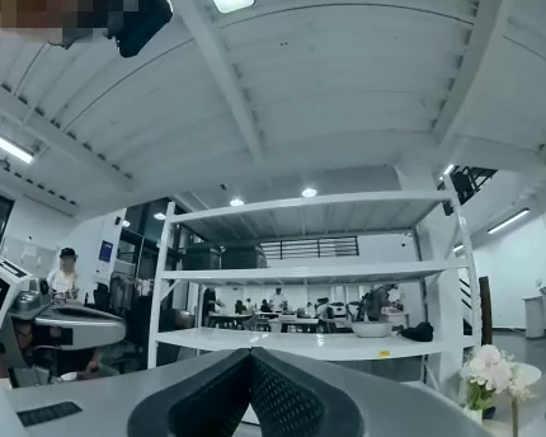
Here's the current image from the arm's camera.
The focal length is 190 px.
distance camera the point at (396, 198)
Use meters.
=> 1.064 meters.
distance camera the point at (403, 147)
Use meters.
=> 1.819 meters.
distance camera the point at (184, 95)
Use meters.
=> 1.490 meters.
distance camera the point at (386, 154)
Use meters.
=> 1.846 meters.
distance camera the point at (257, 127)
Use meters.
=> 1.888 meters.
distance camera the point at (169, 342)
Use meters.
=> 0.931 meters.
